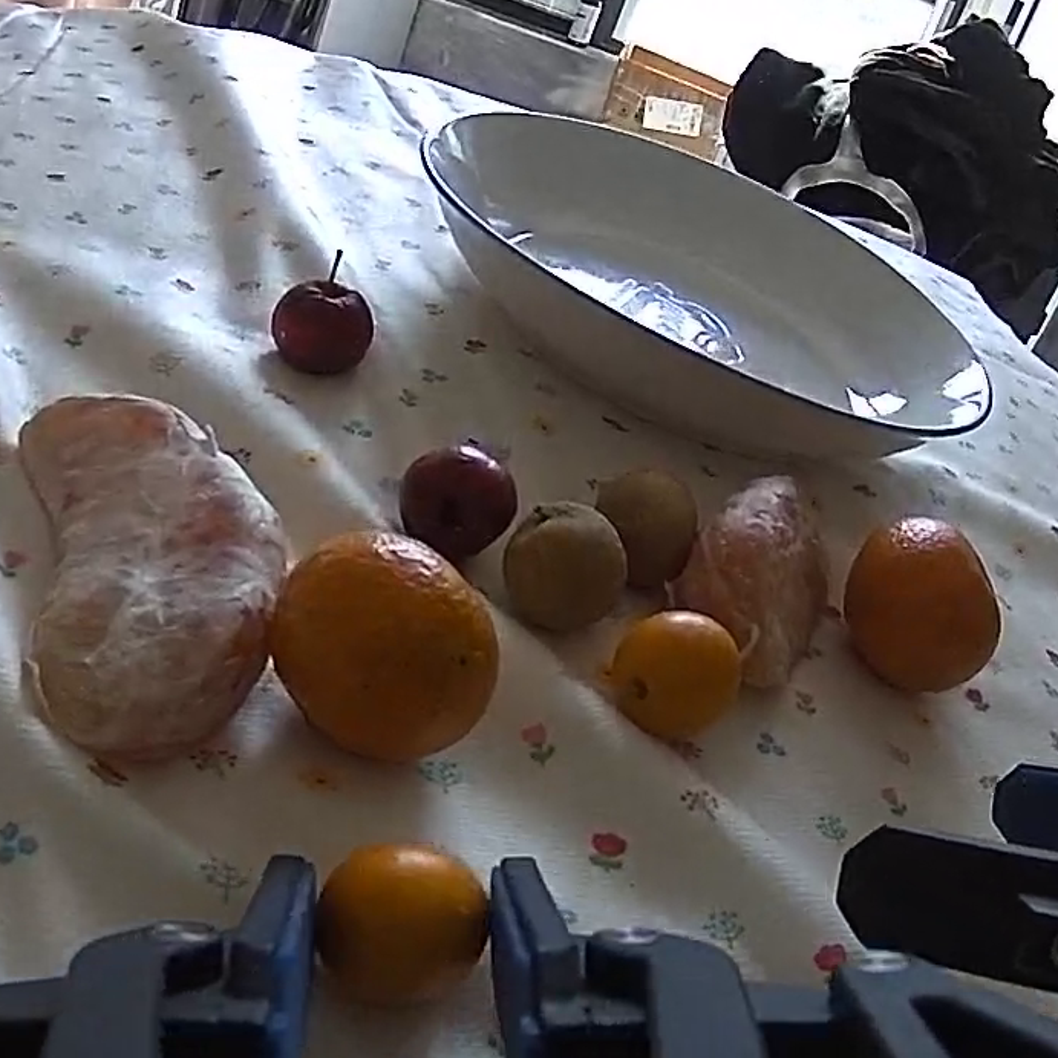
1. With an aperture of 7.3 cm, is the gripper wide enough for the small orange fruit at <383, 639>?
yes
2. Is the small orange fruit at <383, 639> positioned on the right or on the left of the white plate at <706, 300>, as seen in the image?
left
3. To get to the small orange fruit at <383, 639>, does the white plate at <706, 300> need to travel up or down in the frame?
down
